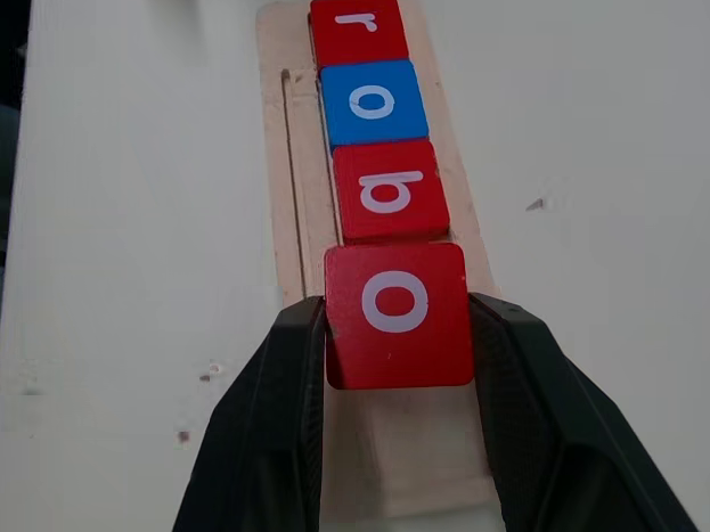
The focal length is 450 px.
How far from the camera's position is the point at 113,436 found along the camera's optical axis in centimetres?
12.1

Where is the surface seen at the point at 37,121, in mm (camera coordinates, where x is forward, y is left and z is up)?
(150, 108, 49)

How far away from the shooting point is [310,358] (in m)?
0.07

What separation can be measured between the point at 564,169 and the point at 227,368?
127 mm

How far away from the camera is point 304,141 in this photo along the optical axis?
14.4 cm

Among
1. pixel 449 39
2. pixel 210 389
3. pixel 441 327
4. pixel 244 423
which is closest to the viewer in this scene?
pixel 244 423

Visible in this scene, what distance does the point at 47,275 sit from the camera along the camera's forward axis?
134 mm

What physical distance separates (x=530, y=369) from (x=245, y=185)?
0.11 meters

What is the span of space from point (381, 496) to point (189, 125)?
12.9 centimetres

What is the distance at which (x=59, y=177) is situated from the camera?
14.4 cm

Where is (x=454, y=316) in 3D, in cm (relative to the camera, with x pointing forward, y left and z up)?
(9.4, -2.1, -1.0)

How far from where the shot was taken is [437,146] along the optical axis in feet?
0.48

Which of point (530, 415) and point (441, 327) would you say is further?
point (441, 327)

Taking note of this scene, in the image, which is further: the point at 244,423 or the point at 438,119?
the point at 438,119

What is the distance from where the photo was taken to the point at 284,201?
13.9cm

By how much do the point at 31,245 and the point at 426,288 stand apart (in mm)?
123

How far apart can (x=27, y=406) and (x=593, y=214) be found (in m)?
0.18

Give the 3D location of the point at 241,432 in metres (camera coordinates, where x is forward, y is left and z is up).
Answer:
(0.061, 0.016, -0.023)

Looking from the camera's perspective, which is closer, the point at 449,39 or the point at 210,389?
the point at 210,389

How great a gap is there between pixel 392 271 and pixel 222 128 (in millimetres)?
90

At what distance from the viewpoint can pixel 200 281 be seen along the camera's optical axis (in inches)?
5.33

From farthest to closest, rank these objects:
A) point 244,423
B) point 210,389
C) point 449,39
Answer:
point 449,39 → point 210,389 → point 244,423

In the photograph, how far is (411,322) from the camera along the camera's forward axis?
9.4 cm
